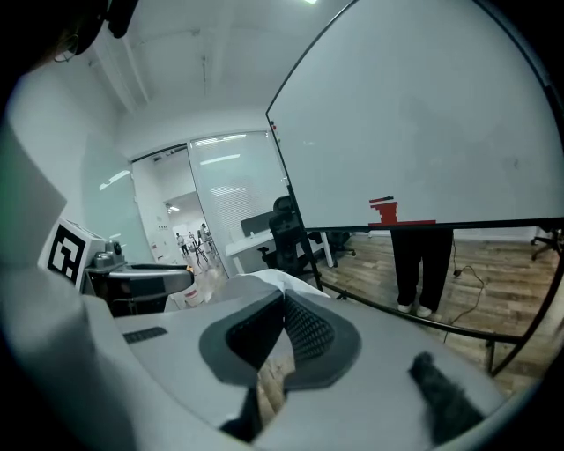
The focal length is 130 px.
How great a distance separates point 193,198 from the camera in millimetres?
3271

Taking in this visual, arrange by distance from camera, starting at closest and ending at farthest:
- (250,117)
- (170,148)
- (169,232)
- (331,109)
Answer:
(331,109) < (170,148) < (250,117) < (169,232)

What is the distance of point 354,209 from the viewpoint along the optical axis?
0.53 m

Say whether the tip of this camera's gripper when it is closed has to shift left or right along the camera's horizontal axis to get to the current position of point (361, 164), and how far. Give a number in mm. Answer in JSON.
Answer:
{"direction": "right", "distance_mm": 298}

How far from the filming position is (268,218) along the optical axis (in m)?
1.99

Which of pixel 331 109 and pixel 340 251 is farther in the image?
pixel 340 251

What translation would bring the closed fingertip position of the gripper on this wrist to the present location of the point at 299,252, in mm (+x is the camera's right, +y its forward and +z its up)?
(173, 1345, -251)

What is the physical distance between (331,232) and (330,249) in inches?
13.81

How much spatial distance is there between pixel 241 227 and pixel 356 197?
1637 mm

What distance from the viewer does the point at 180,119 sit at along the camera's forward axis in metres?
1.44

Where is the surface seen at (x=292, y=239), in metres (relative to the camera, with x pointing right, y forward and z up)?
(0.083, 1.382, -0.149)

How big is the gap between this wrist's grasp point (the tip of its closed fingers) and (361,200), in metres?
0.52

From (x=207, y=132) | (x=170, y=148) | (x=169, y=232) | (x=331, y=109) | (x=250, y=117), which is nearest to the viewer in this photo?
(x=331, y=109)

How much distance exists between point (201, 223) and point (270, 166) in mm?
2640

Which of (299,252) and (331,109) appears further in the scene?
(299,252)

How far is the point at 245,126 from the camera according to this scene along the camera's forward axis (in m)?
1.92

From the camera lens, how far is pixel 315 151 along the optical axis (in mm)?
595

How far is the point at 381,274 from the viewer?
1.29 metres

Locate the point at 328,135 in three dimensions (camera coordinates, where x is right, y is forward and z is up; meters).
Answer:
(0.191, 0.499, 0.391)

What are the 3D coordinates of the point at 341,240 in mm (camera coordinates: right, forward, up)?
(820, 1811, -216)

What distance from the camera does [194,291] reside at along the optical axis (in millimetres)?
1740

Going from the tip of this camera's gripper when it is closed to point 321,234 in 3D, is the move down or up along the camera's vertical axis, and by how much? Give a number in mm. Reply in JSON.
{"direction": "down", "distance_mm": 85}

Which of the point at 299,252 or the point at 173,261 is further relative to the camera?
the point at 173,261

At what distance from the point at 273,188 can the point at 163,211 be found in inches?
115.09

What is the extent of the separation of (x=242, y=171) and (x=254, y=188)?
0.32 meters

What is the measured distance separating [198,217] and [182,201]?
25.18 inches

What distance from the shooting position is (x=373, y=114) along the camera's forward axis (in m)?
0.32
